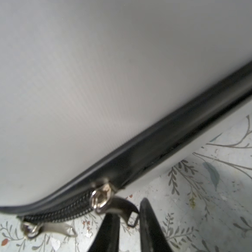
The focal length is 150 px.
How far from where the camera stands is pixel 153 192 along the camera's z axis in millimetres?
164

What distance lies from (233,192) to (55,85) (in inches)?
6.88

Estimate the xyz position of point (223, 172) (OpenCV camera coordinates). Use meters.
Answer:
(0.102, 0.045, 0.149)

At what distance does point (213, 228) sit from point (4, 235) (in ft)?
0.848

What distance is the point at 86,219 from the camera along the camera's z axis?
176 millimetres

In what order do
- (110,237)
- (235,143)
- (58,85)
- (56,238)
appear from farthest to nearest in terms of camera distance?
(56,238)
(235,143)
(110,237)
(58,85)

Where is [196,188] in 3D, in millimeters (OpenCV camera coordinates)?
(74, 61, 152)

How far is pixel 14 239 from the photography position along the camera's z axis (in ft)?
0.645

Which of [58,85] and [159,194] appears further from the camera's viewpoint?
[159,194]

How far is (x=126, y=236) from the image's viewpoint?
0.156 m

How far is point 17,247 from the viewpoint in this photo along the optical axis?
19.1 cm

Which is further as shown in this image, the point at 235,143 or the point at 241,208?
the point at 235,143

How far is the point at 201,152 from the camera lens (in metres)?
0.164

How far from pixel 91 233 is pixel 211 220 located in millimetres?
128

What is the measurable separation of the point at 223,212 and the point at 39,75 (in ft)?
0.578

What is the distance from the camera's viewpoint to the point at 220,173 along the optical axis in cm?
15.0

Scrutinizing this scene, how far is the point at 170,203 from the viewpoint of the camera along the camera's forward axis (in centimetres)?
15.5
